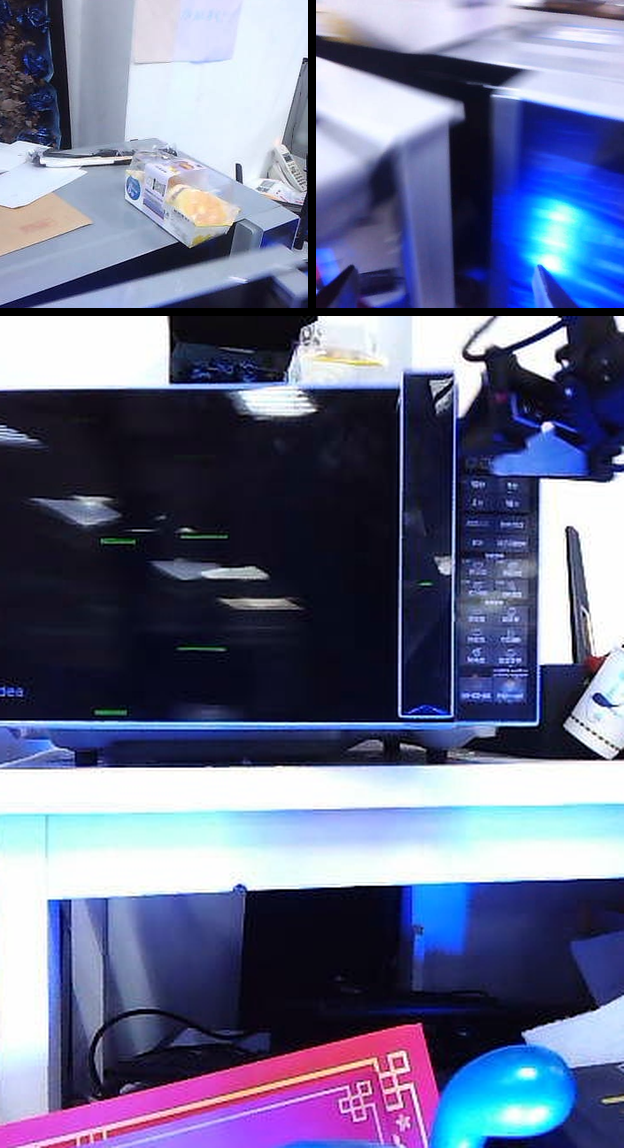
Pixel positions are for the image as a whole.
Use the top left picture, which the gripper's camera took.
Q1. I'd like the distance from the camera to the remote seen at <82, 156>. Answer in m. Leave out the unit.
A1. 0.589

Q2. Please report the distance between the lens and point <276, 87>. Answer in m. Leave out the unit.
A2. 1.109

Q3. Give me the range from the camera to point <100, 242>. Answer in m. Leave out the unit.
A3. 0.406

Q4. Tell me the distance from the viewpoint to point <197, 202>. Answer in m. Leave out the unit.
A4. 0.422

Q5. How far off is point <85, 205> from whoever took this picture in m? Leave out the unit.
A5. 0.472

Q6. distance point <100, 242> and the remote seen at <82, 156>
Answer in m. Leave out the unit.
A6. 0.208

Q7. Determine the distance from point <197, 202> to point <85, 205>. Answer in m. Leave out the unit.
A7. 0.135

